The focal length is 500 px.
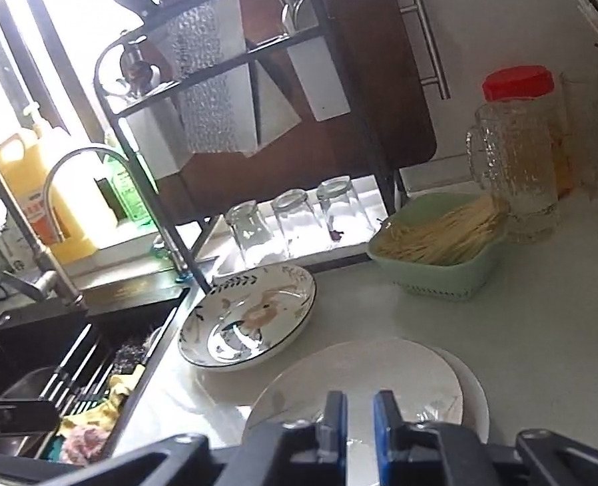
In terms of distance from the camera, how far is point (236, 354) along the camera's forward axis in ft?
1.78

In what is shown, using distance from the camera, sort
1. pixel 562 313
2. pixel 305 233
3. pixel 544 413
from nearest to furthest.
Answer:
pixel 544 413, pixel 562 313, pixel 305 233

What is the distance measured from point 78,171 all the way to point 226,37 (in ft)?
1.90

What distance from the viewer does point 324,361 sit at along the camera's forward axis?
0.43 meters

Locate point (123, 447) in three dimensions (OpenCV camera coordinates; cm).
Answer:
(-20.1, 22.1, 48.9)

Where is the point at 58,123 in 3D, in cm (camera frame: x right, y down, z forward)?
(-51.3, -25.8, 93.4)

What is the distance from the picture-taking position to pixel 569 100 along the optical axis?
511 millimetres

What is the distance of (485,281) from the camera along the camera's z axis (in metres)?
0.49

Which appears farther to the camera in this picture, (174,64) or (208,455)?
(174,64)

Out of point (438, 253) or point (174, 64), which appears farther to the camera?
point (174, 64)

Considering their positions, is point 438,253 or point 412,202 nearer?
point 438,253

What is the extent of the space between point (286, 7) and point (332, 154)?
20.8 cm

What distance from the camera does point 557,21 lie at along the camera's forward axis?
20.52 inches

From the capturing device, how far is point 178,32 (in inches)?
19.91

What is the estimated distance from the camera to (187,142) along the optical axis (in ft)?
1.91

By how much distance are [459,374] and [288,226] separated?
1.182ft

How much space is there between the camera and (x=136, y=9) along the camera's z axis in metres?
0.50

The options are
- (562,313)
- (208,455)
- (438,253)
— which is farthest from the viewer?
(438,253)

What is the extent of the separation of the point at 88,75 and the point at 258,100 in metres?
0.54

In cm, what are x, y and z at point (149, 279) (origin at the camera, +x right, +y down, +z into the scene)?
(-26.5, 6.0, 83.9)

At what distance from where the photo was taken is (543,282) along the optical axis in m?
0.45

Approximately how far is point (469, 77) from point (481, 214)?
0.796 feet

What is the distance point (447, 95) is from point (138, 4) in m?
0.39
